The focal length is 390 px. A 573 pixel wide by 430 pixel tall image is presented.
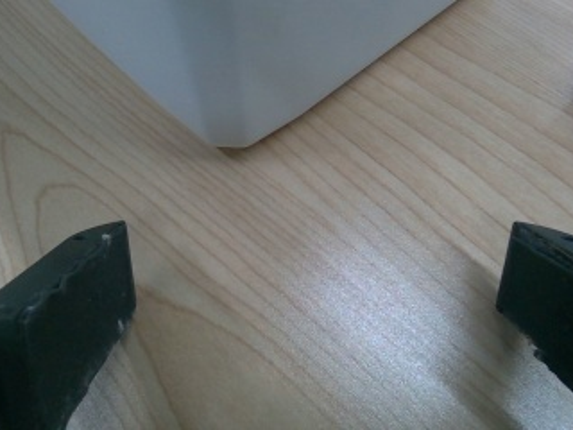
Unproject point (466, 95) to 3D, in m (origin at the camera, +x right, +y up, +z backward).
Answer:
(0.060, 0.040, -0.129)

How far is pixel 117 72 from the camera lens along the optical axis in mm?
134

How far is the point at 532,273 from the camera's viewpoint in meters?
0.076

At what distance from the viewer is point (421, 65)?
0.136 m

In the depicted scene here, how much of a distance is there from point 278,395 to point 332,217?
4.8cm

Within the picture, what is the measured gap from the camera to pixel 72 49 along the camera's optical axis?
140 mm

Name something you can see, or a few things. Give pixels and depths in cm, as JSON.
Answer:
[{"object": "pale wooden tabletop", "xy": [332, 269], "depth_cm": 10.2}, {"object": "white plastic box", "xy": [260, 61], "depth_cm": 8.9}]

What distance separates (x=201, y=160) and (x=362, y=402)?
7.9cm

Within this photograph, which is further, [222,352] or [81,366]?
[222,352]

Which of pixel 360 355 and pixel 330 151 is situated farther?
pixel 330 151

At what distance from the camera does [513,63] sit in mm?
136

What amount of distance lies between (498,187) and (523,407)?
5.8cm

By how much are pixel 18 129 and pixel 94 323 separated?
8.7 cm

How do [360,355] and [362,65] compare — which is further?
[362,65]

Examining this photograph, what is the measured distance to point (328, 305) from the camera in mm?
98

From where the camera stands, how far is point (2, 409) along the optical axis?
5.5 centimetres

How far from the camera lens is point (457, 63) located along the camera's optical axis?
13.6 cm

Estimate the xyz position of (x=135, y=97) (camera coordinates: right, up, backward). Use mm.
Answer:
(-51, 39, -129)
